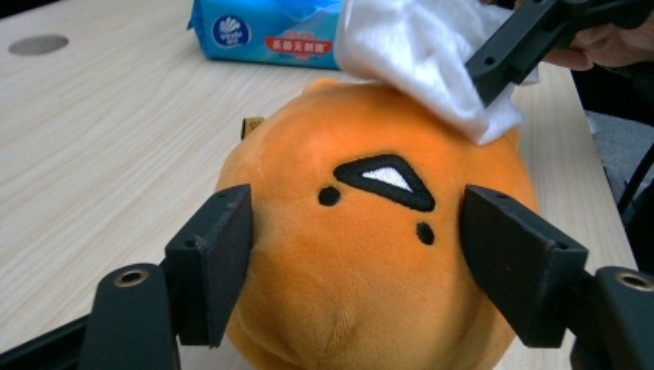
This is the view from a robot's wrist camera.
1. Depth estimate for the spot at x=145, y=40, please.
roughly 34.9 centimeters
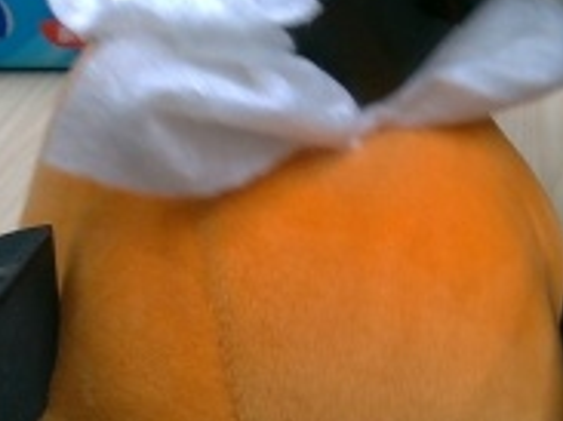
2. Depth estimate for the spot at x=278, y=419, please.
roughly 8.4 centimeters
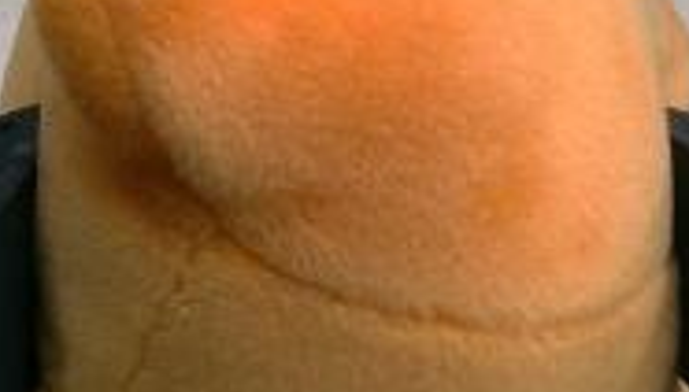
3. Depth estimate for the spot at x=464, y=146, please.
roughly 6.2 centimeters
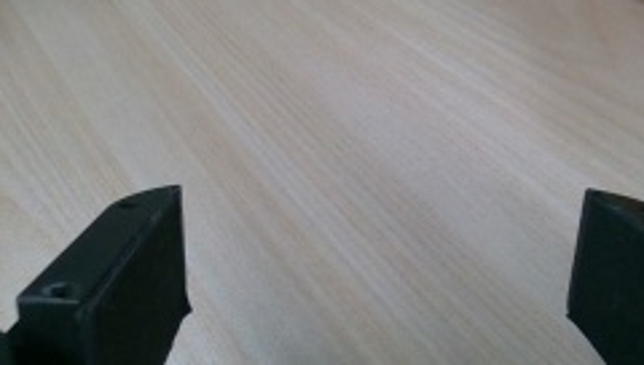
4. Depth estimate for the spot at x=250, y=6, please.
roughly 20.0 centimeters
